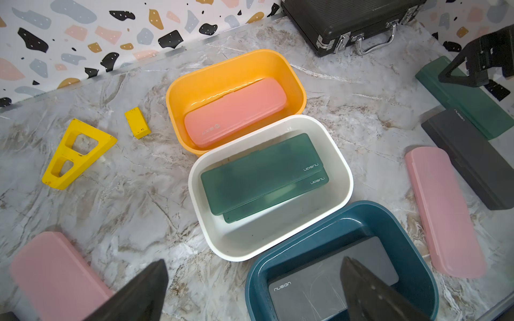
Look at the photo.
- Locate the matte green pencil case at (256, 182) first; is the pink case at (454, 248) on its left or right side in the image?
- Right
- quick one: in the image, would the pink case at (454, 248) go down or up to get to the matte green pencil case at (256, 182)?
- Up
